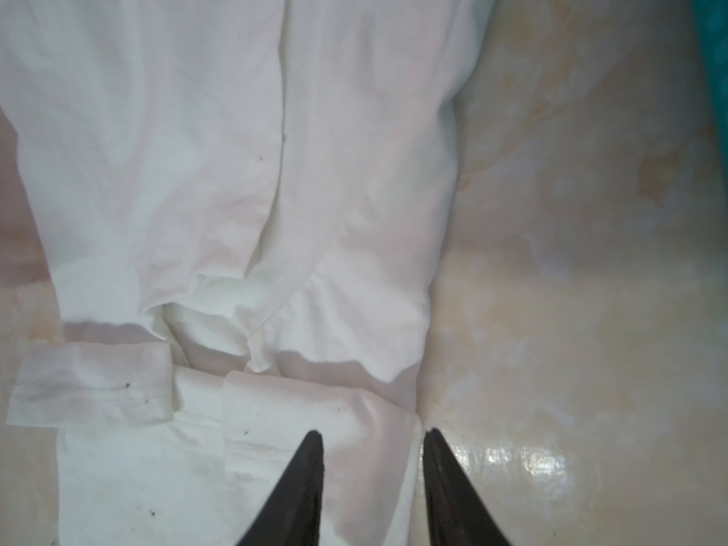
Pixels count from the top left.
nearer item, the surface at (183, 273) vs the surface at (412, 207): the surface at (412, 207)
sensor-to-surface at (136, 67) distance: 8 inches
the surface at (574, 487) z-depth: 6 inches
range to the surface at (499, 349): 6 inches
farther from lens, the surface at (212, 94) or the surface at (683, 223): the surface at (212, 94)
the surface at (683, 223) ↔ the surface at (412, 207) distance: 4 inches
